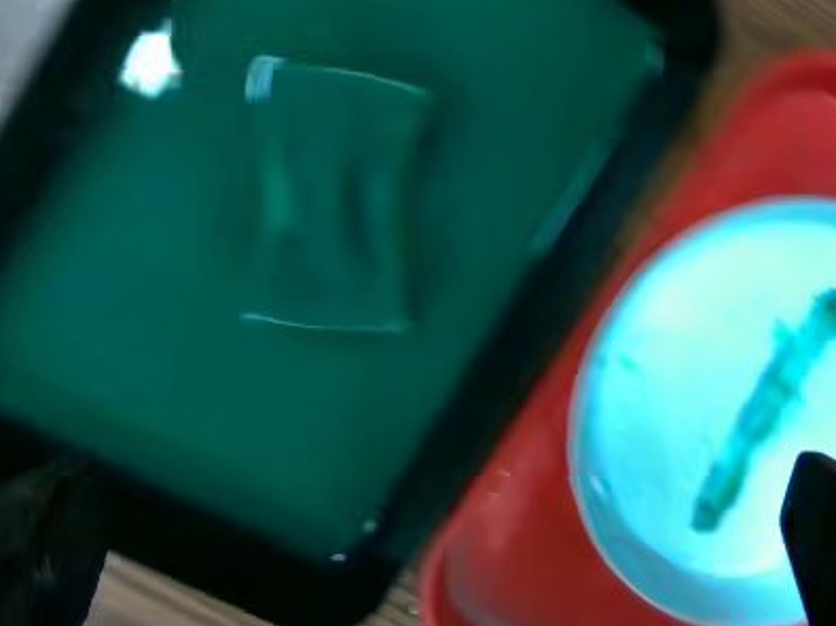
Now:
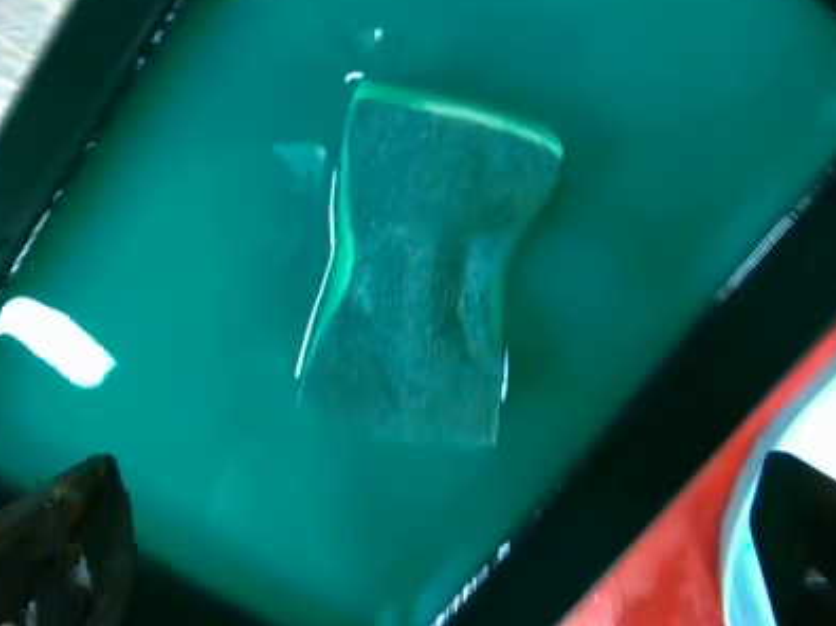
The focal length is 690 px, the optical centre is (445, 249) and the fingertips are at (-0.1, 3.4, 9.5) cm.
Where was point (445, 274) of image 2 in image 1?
[350, 198]
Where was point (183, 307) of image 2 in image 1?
[150, 253]
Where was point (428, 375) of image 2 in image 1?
[348, 278]
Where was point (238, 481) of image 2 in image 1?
[206, 401]
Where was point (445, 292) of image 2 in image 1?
[351, 212]
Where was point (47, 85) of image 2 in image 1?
[32, 98]
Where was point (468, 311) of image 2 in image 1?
[371, 225]
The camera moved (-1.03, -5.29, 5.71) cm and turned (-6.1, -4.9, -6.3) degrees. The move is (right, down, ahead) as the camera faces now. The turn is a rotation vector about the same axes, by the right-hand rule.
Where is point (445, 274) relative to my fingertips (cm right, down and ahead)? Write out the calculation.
Same point in image 1: (350, 198)
Lens distortion: small
Without the rotation = (350, 198) rotated by (6.1, 4.9, 6.3) degrees = (419, 117)
Disparity in y = 117 - 274 = -157 px
Pixels from centre = 117 - 249 = -132 px
Depth = (focal length · move down - pixels from centre · move ahead) / disparity = (690 · (-5.29) - (-132) · 5.71) / (-157) = (-3650.1 - (-753.72)) / (-157) = -2896.38 / (-157) = 18.4 cm
Right of the camera = (x - centre x) · depth / focal length = (445 - 445) · 18.4 / 690 = 0.0 cm
Down from the camera = (y - centre y) · depth / focal length = (274 - 249) · 18.4 / 690 = 0.7 cm
From the fingertips = (right, down, depth) - fingertips = (0.0, 0.7, 18.4) - (-0.1, 3.4, 9.5) = (0.1, -2.7, 8.9) cm
Between the fingers? no
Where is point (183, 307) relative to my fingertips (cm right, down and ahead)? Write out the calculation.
Same point in image 1: (150, 253)
Lens distortion: small
Without the rotation = (150, 253) rotated by (6.1, 4.9, 6.3) degrees = (221, 152)
Disparity in y = 152 - 307 = -155 px
Pixels from centre = 152 - 249 = -97 px
Depth = (focal length · move down - pixels from centre · move ahead) / disparity = (690 · (-5.29) - (-97) · 5.71) / (-155) = (-3650.1 - (-553.87)) / (-155) = -3096.23 / (-155) = 20.0 cm
Right of the camera = (x - centre x) · depth / focal length = (183 - 445) · 20.0 / 690 = -7.6 cm
Down from the camera = (y - centre y) · depth / focal length = (307 - 249) · 20.0 / 690 = 1.7 cm
From the fingertips = (right, down, depth) - fingertips = (-7.6, 1.7, 20.0) - (-0.1, 3.4, 9.5) = (-7.5, -1.7, 10.5) cm
Between the fingers? no
